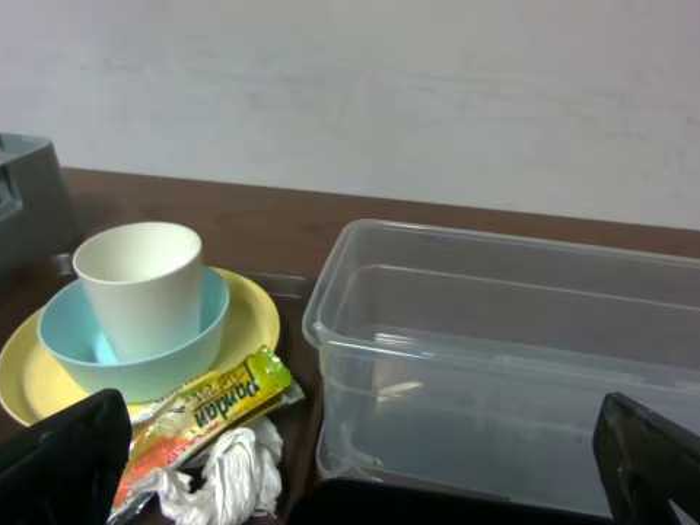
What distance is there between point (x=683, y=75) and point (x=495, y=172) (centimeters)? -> 21.6 cm
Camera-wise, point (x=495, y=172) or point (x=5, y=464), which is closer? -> point (x=5, y=464)
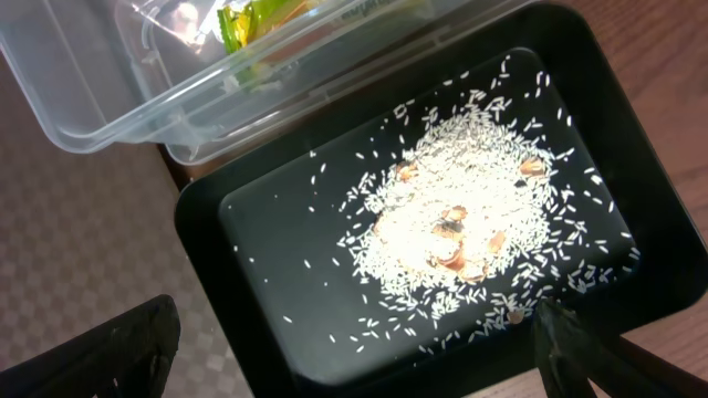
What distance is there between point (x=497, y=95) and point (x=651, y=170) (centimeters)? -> 9.5 cm
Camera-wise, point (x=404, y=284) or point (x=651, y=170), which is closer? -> point (x=651, y=170)
